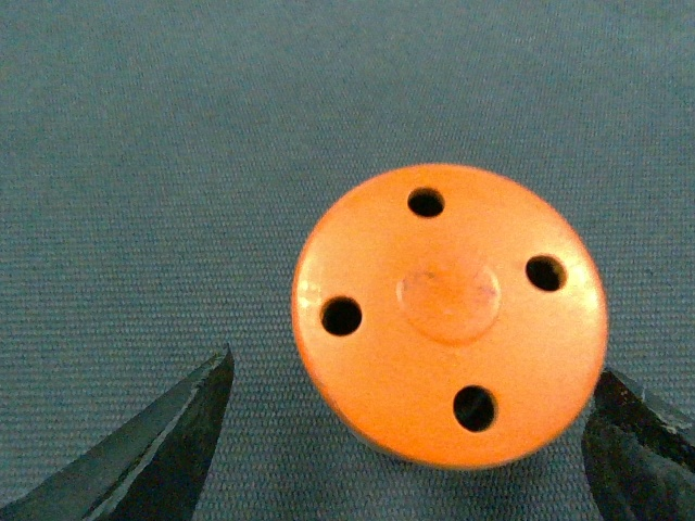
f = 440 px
Query: Not the length, the width: how wide is the orange cap? In mm, please.
Result: 54
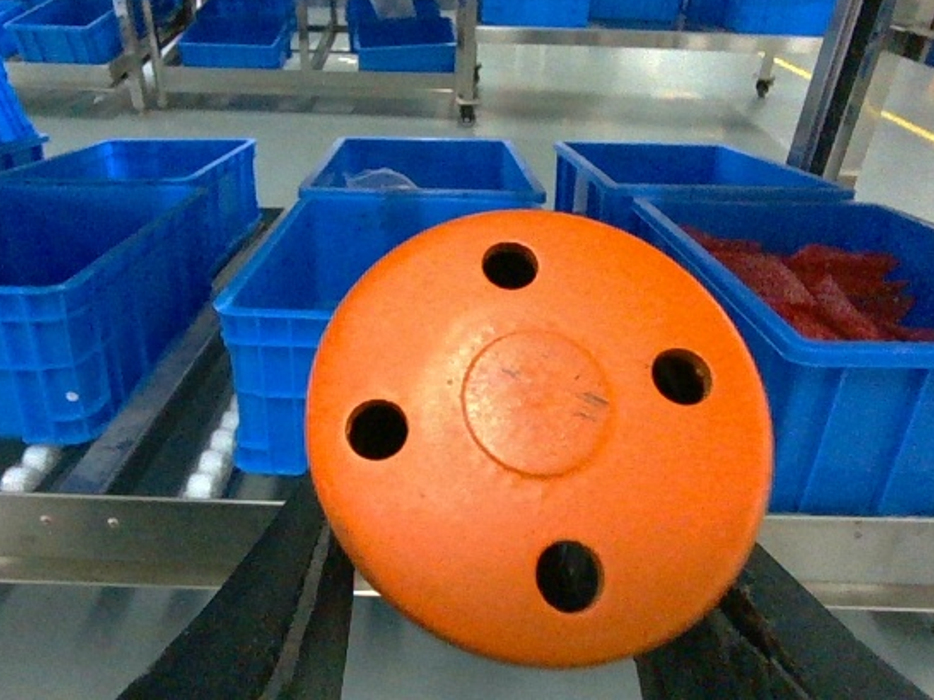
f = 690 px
Query: Not the length, the width: how wide is the orange round holed cap? In mm, please.
Result: 45
